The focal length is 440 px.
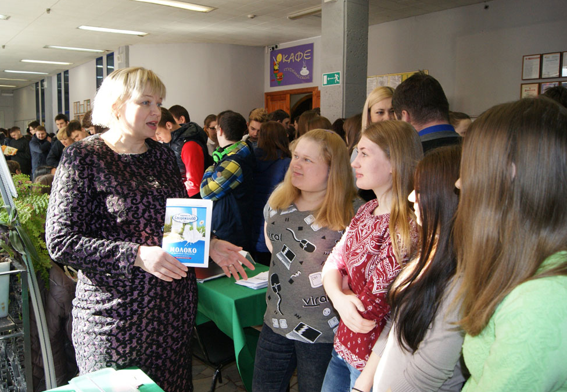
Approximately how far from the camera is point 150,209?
4.91 ft

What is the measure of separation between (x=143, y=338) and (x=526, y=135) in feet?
4.22

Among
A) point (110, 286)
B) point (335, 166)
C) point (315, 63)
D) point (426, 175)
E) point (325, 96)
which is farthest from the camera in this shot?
point (315, 63)

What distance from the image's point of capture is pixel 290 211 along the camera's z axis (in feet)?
6.23

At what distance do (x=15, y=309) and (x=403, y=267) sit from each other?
1218 millimetres

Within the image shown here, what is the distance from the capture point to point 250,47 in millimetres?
10475

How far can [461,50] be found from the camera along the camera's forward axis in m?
6.71

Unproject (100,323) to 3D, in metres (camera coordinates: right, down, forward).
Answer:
(-0.61, 0.42, 1.45)

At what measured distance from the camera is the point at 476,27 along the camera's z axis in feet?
21.5

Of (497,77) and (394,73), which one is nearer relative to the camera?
(497,77)

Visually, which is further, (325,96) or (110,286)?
(325,96)

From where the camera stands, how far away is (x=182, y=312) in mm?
1583

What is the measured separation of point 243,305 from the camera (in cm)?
216

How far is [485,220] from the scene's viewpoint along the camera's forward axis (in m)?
0.85

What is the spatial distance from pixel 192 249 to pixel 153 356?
0.43m

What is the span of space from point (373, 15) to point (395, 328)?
278 inches

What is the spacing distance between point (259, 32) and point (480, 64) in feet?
14.4

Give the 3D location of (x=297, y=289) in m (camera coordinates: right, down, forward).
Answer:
(0.06, 0.38, 1.78)

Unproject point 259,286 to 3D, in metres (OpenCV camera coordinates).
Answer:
(-0.12, 0.47, 2.29)

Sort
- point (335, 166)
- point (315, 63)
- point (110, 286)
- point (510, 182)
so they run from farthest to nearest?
point (315, 63)
point (335, 166)
point (110, 286)
point (510, 182)

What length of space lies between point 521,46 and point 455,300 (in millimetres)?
6282

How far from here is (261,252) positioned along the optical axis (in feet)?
10.5

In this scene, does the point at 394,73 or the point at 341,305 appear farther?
the point at 394,73
